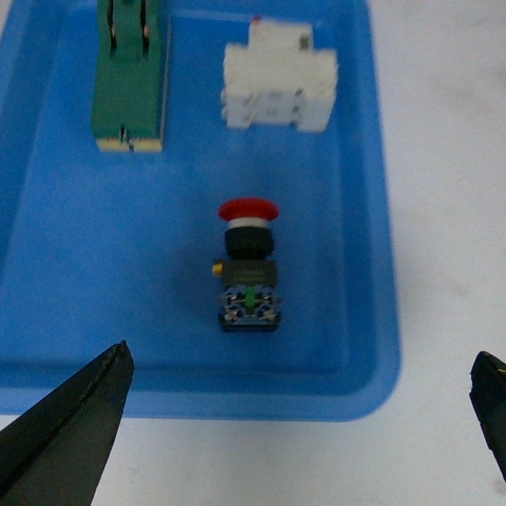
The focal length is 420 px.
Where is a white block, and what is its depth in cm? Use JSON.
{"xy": [278, 89], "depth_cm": 27.9}
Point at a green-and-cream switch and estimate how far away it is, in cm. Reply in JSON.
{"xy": [132, 85], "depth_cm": 28.0}
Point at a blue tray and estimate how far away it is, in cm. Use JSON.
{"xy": [47, 265], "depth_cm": 26.7}
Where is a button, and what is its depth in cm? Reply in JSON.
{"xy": [249, 269], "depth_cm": 23.8}
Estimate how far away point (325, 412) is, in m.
0.219
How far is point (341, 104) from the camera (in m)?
0.313
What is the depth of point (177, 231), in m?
0.279
